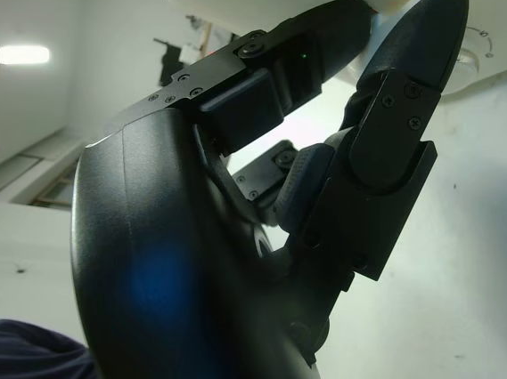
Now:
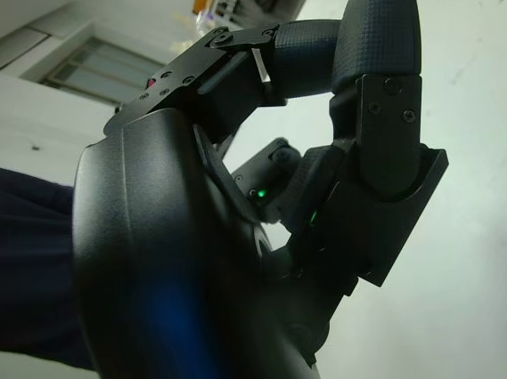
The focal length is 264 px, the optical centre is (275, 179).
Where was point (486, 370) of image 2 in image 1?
out of view
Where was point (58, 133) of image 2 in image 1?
[44, 251]
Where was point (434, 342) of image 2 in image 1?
out of view
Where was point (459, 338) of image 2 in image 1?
out of view
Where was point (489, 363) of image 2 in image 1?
out of view
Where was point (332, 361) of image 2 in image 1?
out of view
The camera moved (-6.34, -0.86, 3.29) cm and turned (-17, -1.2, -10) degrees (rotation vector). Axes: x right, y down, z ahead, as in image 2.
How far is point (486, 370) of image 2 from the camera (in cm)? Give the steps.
In image 1: out of view, so can't triangulate
Depth by eye ≈ 14.9 cm
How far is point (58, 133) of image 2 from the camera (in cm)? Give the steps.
In image 1: (44, 251)
Lens distortion: small
With the camera's turn undone = (44, 251) rotated by (17, 1.2, 10) degrees = (55, 132)
Disparity in x = 55 − 58 = -3 px, too small to triangulate
Depth by eye ≈ 259.3 cm
